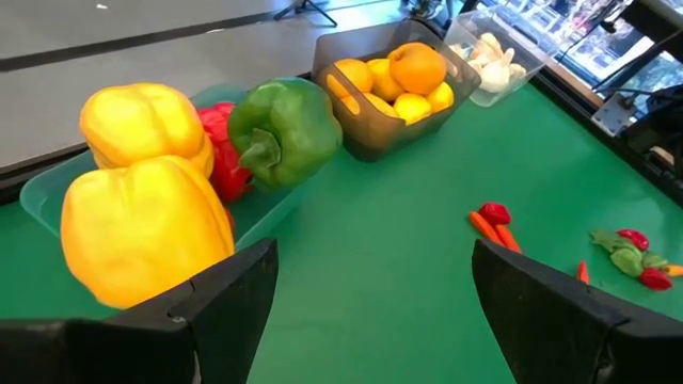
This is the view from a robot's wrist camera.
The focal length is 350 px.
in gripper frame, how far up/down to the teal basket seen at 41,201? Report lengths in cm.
down: 2.2
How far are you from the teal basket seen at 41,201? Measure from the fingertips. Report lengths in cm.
22.8
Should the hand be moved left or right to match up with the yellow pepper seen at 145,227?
left
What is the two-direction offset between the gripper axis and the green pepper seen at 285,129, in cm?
left: 5.0, up: 1.8
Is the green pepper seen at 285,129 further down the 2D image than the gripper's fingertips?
no
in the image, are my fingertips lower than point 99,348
no
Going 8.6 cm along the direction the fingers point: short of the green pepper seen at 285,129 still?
yes
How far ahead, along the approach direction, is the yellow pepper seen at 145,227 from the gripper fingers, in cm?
5.0
